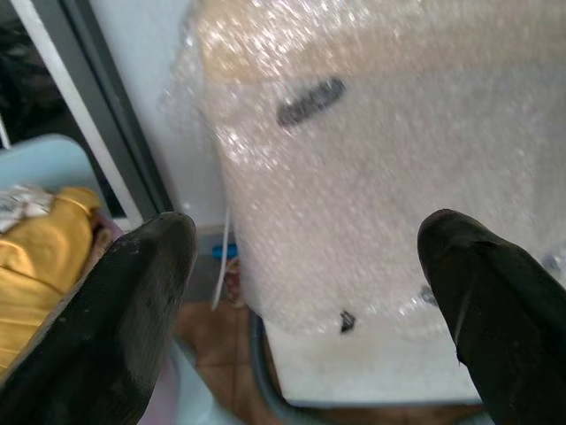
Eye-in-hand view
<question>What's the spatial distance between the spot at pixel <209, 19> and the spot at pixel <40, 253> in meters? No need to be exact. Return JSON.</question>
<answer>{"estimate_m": 0.23}</answer>
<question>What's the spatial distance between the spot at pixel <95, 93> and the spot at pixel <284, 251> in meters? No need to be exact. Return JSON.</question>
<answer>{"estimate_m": 0.64}</answer>
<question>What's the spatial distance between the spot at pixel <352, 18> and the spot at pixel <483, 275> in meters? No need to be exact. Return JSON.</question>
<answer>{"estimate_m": 0.25}</answer>
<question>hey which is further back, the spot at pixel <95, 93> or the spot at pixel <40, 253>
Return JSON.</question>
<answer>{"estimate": "spot at pixel <95, 93>"}</answer>
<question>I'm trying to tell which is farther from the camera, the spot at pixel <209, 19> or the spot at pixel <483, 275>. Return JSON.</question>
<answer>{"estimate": "spot at pixel <209, 19>"}</answer>
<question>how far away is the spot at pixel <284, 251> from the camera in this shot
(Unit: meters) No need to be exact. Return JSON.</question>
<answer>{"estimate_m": 0.41}</answer>
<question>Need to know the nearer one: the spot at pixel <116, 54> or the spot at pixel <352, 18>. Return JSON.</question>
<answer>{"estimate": "spot at pixel <352, 18>"}</answer>
